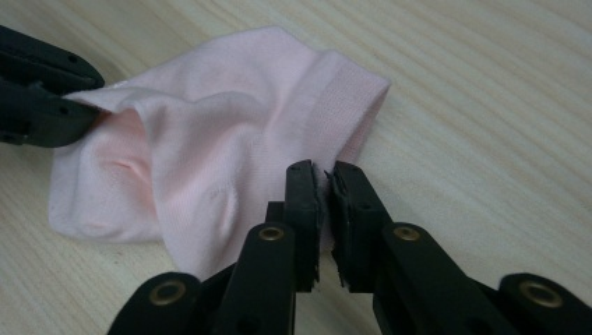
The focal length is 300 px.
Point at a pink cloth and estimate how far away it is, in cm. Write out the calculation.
Pixel: (257, 103)
Opposite edges: (174, 260), (248, 30)
Apparent size = √((248 − 174)² + (260 − 30)²) = 242 px
True size ≈ 9.2 cm
Distance from the camera = focal length × true size ÷ apparent size = 300 × 9.2 ÷ 242 = 11.4 cm
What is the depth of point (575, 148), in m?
0.12
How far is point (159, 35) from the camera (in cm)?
13.6
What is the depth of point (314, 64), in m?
0.12
